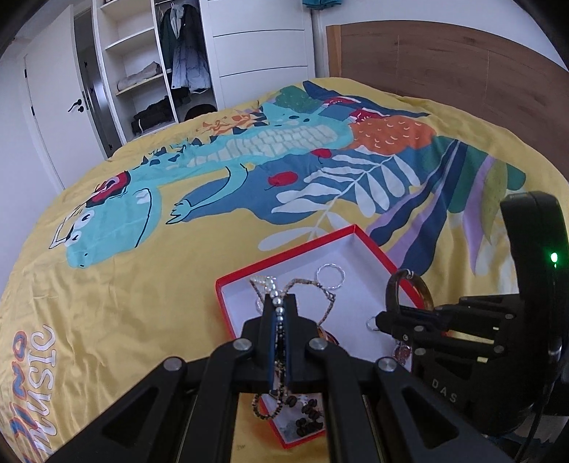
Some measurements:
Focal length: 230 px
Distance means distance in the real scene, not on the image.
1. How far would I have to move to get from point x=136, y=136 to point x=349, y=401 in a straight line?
1771 millimetres
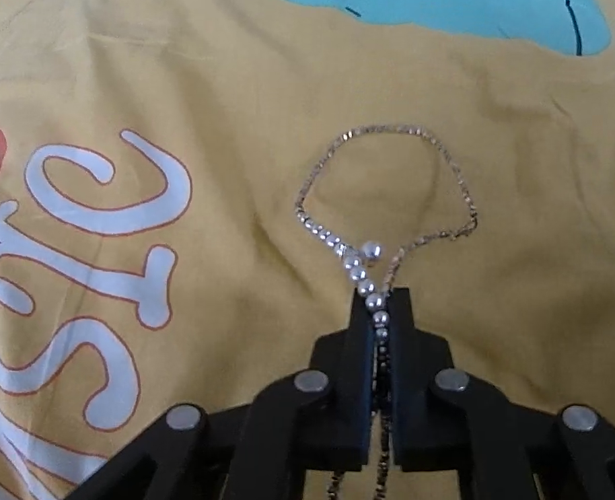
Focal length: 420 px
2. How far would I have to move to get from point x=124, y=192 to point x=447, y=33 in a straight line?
218 millimetres
